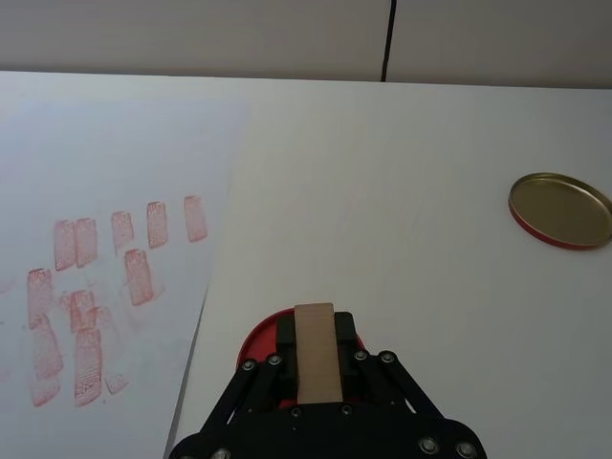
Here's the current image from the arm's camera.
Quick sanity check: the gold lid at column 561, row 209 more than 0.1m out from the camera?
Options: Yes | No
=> Yes
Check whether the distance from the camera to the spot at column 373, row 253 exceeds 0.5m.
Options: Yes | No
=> No
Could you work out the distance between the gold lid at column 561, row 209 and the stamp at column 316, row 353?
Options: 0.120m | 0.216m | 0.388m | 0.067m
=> 0.216m
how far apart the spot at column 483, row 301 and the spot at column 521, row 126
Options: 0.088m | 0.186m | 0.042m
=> 0.186m
